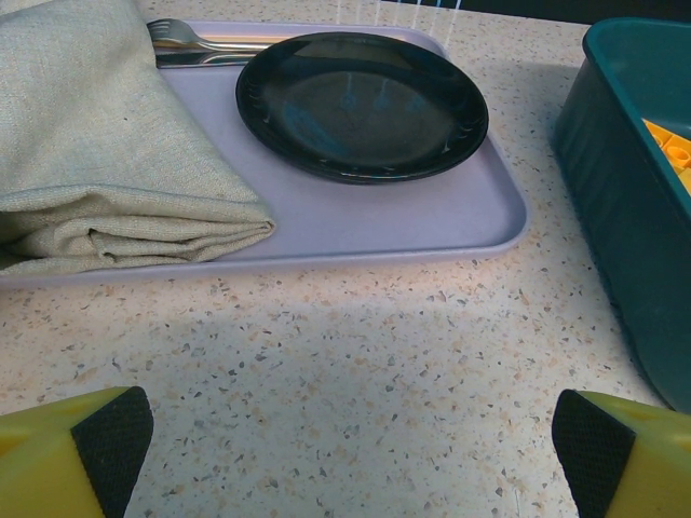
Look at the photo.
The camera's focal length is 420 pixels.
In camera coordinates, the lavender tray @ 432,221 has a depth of 0.219 m.
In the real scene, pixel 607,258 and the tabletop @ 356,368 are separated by 0.135 m, point to point.
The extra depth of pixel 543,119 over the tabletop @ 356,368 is 0.123 m.
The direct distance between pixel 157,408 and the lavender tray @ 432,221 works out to 0.152 m.
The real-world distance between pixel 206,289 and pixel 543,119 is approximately 0.255 m.
